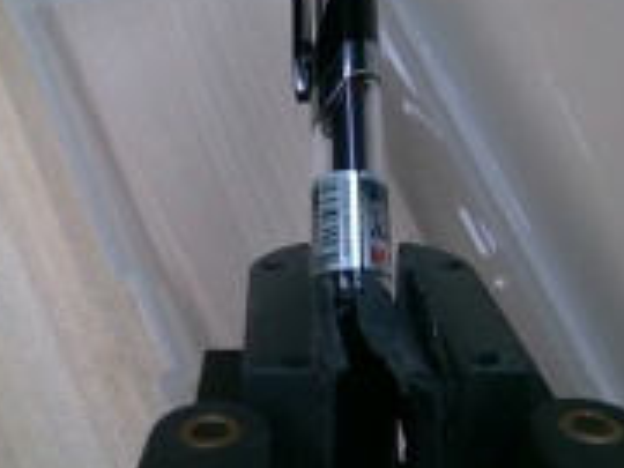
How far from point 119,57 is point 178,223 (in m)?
0.042

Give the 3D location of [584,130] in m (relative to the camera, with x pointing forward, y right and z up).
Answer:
(0.167, 0.059, 0.023)

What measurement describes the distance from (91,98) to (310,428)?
117 millimetres

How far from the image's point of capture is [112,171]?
167mm

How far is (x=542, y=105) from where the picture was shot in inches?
6.62

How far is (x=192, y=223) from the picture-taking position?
16.4cm

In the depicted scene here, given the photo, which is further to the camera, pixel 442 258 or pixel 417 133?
pixel 417 133

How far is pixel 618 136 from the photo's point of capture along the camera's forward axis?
0.166 m

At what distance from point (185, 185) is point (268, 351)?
0.091 meters

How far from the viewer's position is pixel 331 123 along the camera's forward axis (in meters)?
0.104

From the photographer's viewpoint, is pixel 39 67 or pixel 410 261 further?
pixel 39 67

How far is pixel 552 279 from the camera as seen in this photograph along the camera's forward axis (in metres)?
0.160

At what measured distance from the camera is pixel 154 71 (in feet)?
0.563

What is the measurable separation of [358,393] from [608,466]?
0.104 ft

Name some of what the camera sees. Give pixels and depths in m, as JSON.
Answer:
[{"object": "black pen", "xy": [338, 46], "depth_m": 0.104}]

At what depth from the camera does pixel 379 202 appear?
102 mm

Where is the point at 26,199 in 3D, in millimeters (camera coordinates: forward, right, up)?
(166, -64, 8)

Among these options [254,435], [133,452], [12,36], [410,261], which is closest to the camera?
[254,435]
